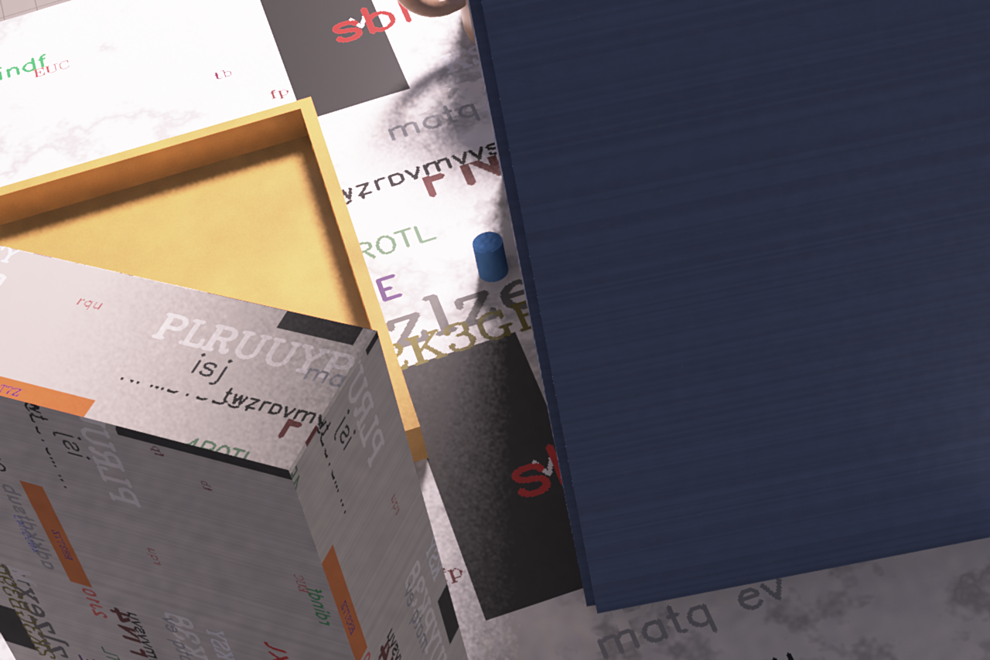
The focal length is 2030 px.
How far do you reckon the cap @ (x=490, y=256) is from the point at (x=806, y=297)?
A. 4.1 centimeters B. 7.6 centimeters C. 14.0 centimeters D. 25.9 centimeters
D. 25.9 centimeters
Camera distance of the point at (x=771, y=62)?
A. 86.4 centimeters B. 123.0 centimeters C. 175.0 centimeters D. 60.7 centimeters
D. 60.7 centimeters
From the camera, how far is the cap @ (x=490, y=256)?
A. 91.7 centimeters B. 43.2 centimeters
A. 91.7 centimeters
